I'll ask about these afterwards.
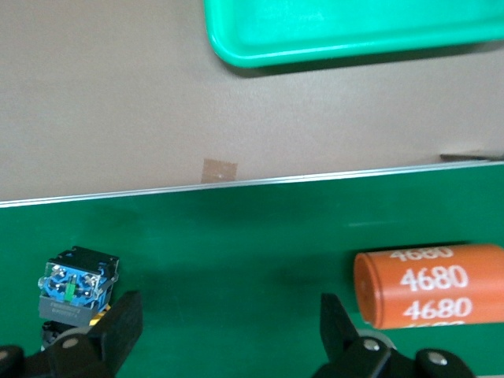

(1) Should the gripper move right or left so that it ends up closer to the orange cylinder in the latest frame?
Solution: right
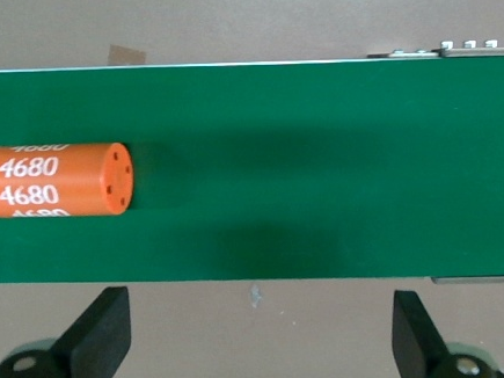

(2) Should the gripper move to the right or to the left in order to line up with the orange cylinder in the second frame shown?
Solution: left
